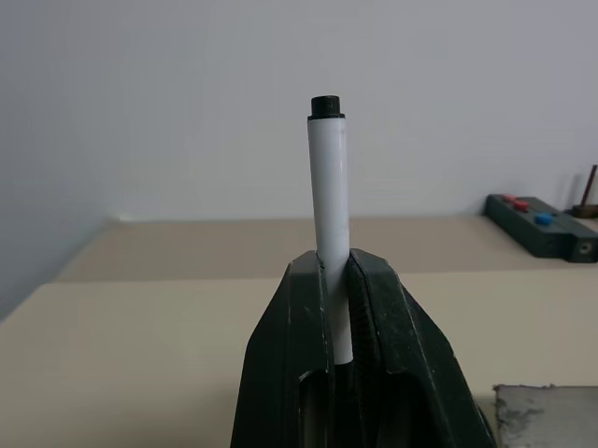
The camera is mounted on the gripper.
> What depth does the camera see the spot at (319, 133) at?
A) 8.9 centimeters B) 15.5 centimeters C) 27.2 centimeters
A)
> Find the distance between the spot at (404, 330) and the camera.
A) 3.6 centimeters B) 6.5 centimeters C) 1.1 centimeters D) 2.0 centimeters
B)
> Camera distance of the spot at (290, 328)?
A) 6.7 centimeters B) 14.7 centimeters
A)
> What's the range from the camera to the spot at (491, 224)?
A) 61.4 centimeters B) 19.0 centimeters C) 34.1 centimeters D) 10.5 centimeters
A)
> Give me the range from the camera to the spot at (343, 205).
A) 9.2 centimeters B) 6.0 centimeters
A)
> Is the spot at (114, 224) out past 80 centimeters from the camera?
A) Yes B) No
B)
